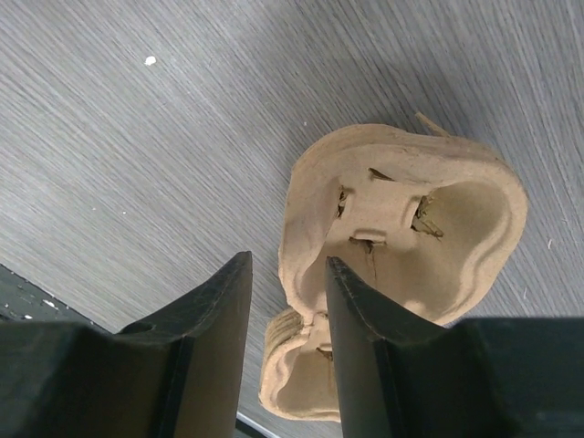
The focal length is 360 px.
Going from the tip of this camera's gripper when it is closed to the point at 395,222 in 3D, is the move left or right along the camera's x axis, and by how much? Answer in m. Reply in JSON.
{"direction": "right", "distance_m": 0.061}

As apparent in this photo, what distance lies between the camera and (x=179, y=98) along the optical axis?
0.182 meters

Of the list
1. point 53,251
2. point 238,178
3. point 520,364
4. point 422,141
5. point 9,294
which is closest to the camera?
point 520,364

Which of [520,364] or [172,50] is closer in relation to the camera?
[520,364]

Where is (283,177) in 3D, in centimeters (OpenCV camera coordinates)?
(-0.6, -2.4, 20.9)

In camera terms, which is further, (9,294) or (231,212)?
(9,294)

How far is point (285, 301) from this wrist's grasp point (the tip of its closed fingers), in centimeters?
13.1

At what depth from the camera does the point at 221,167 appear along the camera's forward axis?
0.673 feet

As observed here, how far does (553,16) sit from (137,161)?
0.219 m

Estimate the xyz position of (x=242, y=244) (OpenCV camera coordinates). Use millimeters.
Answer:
(-34, 17, 239)

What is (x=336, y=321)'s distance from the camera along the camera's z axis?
106mm

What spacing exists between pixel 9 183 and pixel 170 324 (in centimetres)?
20.5

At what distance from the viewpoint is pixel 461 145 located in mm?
141

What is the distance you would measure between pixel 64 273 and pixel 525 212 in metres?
0.287

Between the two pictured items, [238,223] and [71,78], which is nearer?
[71,78]

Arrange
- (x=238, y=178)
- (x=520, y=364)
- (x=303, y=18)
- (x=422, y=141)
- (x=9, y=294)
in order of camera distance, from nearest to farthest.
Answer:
(x=520, y=364) → (x=422, y=141) → (x=303, y=18) → (x=238, y=178) → (x=9, y=294)

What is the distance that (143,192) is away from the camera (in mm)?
215

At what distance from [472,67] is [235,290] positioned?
6.18 inches

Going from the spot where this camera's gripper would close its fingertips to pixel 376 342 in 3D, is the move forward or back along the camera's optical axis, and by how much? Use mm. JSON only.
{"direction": "back", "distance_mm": 91}

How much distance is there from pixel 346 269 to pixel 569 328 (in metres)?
0.085

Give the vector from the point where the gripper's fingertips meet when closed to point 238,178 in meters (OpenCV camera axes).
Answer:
(-0.029, -0.041, 0.060)

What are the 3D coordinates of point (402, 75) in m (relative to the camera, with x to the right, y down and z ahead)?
(0.054, -0.071, 0.175)

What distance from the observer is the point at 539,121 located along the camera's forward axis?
0.617 feet

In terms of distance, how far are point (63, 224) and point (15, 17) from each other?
119 millimetres

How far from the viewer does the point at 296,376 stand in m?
0.255

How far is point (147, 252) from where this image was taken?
0.243 metres

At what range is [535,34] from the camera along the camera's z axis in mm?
164
